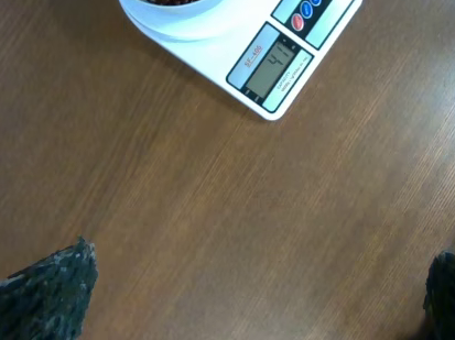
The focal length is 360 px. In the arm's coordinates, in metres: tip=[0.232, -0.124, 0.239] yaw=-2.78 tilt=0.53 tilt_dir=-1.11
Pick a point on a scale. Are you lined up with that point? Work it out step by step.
Scale: at (256, 33)
Where the gripper would land: (280, 195)
Error right in the picture ≈ -0.023 m
Error up in the picture ≈ 0.151 m
Picture right, in the arm's axes = (cos(yaw), sin(yaw)) = (cos(-2.78), sin(-2.78)) = (-0.935, -0.354)
Picture up, in the arm's axes = (-sin(yaw), cos(yaw)) = (0.354, -0.935)
Move = error right × picture right + error up × picture up = -0.023 × (-0.935, -0.354) + 0.151 × (0.354, -0.935) = (0.075, -0.133) m
Goal = tip + move = (0.232, -0.124) + (0.075, -0.133) = (0.307, -0.257) m
Distance to move = √(0.075² + (-0.133)²) = 0.153 m
Lined up (within 0.02 m)? 0.153 ≥ 0.02, so no
